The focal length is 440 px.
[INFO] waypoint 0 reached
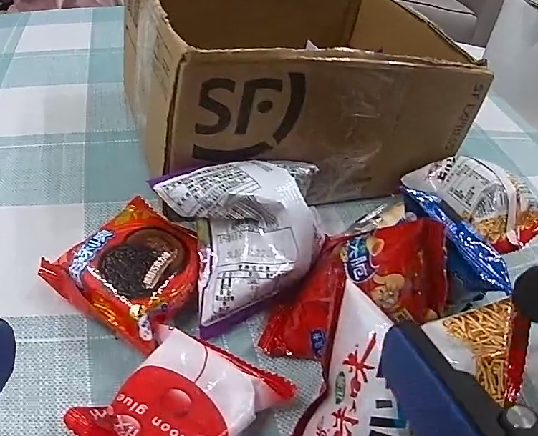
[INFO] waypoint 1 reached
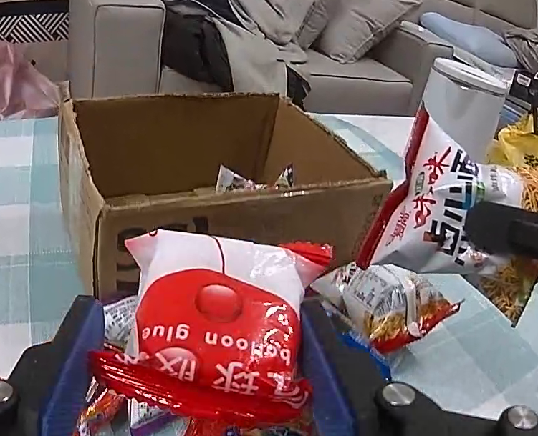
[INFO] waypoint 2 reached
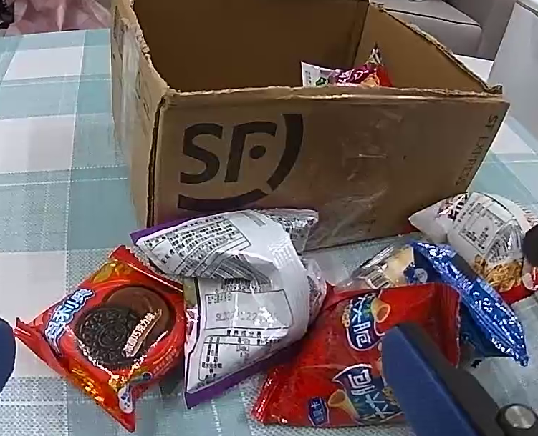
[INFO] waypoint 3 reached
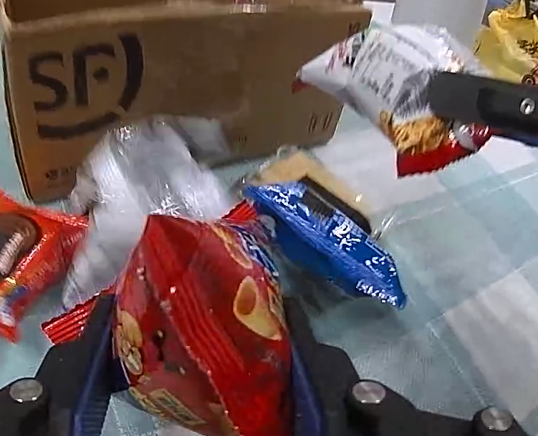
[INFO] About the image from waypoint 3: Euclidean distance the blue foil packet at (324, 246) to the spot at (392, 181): 15.7 cm
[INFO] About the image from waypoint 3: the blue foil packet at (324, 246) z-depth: 22.2 cm
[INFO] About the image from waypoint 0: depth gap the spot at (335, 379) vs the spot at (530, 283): 3.0 cm
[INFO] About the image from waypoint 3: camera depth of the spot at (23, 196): 26.5 cm
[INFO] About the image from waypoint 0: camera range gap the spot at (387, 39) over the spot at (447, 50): 6.2 cm
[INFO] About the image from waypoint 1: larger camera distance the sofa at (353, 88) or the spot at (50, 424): the sofa at (353, 88)
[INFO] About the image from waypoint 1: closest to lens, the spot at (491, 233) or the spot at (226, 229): the spot at (491, 233)
